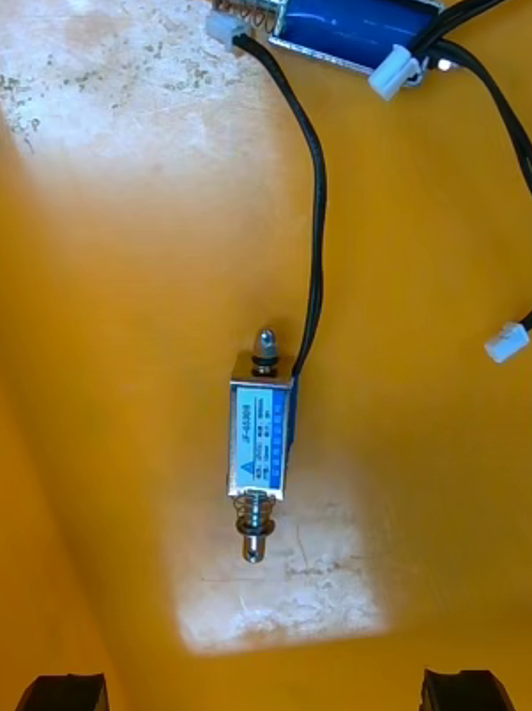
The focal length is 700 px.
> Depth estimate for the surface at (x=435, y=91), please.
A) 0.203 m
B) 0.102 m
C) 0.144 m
C
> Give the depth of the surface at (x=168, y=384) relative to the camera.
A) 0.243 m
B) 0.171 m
B
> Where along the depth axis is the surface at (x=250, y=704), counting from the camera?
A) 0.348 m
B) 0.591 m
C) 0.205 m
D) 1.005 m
C
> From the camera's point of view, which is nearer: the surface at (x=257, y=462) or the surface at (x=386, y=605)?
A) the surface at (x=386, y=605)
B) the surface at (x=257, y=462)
B
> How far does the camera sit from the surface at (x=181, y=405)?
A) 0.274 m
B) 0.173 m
B
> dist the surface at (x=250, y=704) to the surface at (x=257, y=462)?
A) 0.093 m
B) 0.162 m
A
